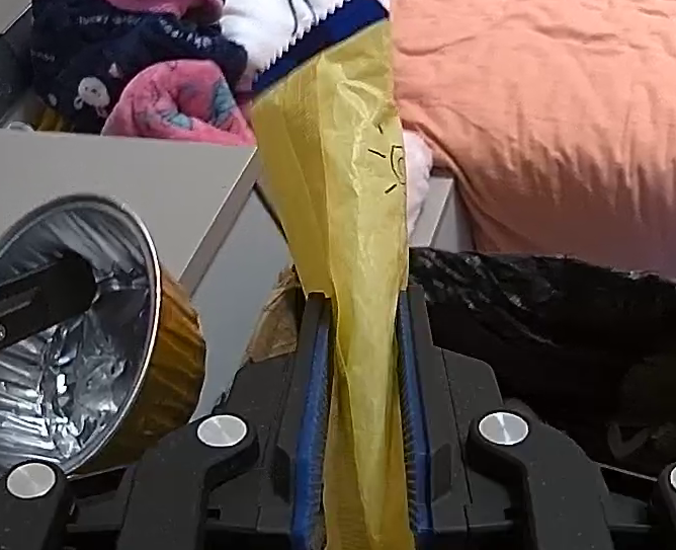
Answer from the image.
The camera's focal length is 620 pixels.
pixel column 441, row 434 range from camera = 0.083 meters
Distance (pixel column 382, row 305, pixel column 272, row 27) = 0.684 meters
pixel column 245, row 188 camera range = 0.413 meters
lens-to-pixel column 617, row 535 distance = 0.068 meters
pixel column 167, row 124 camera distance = 0.556 meters
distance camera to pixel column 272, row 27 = 0.720 meters
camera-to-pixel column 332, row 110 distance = 0.120 meters
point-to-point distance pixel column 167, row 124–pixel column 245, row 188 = 0.191 meters
